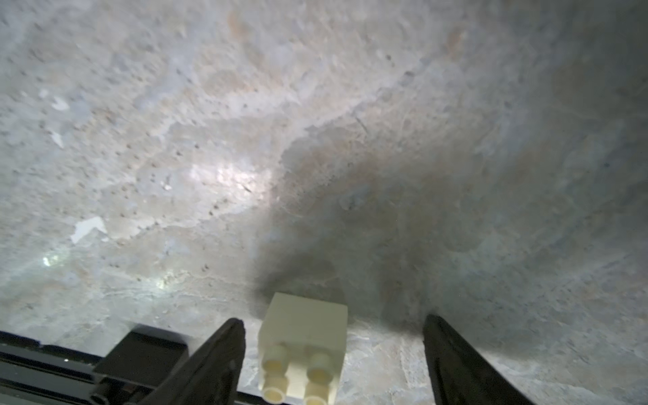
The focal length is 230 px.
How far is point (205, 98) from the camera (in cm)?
7.4
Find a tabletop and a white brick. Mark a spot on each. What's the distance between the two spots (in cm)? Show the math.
Tabletop: pixel (316, 139), depth ≈ 7.6 cm
White brick: pixel (303, 347), depth ≈ 8.0 cm
Offset in the image plane ≈ 6.7 cm
Depth offset = 8.0 − 7.6 = 0.4 cm
Total distance = √(offset in the image plane² + depth offset²) = √(6.7² + 0.4²) = 6.7 cm
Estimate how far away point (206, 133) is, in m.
0.08
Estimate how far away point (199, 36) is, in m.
0.07
